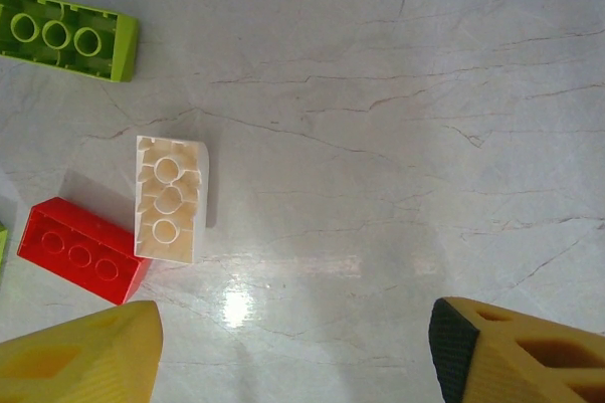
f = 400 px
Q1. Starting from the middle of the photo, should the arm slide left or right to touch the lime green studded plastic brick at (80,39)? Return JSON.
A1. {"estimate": "left"}

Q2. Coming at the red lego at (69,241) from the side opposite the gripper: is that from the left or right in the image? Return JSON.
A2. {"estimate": "left"}

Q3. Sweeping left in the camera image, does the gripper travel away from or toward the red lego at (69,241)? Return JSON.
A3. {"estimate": "toward"}

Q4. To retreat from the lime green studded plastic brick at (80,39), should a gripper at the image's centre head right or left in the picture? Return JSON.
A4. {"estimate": "right"}

